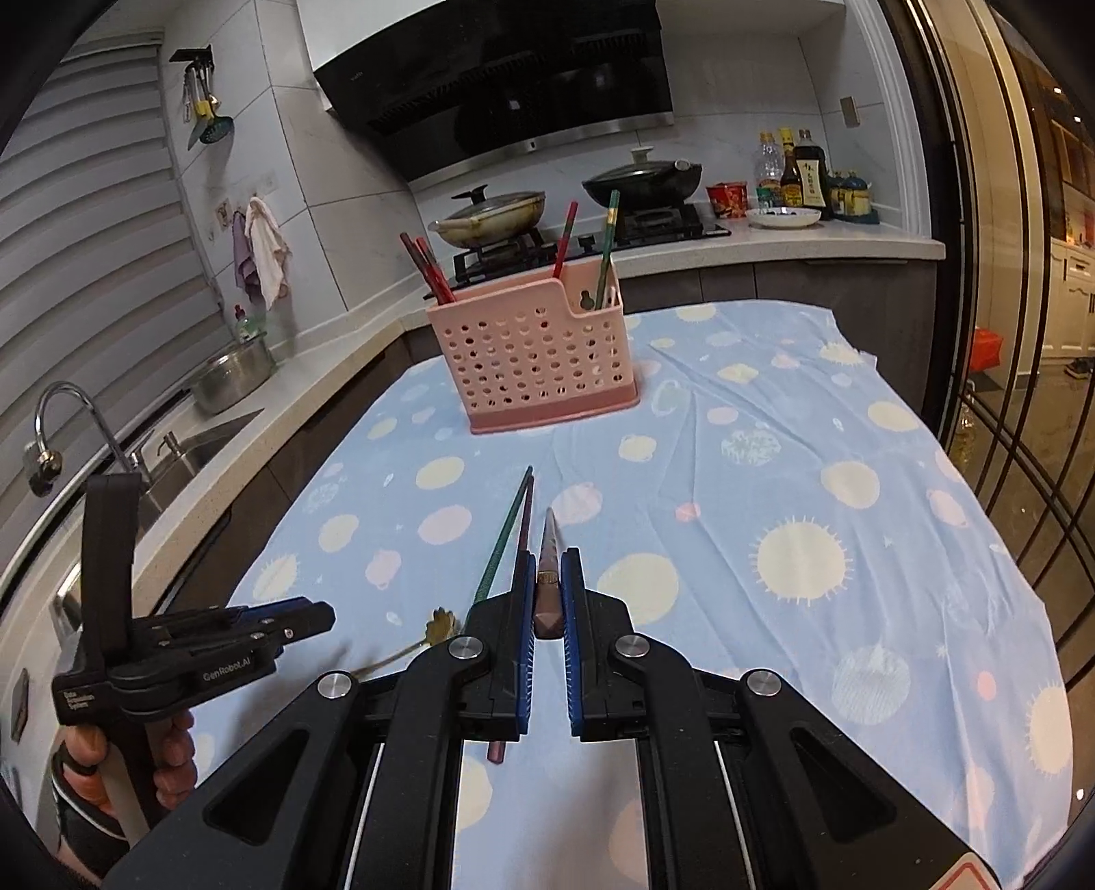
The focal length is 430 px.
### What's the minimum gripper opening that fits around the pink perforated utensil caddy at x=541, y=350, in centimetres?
18.1 cm

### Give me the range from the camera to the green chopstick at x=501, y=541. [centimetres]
31.8 cm

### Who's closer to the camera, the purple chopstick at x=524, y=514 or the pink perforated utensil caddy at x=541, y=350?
the purple chopstick

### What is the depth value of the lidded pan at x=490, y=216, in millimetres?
935 mm

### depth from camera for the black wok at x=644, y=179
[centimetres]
81.3 cm

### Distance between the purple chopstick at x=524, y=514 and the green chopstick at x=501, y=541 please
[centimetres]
3.1 cm

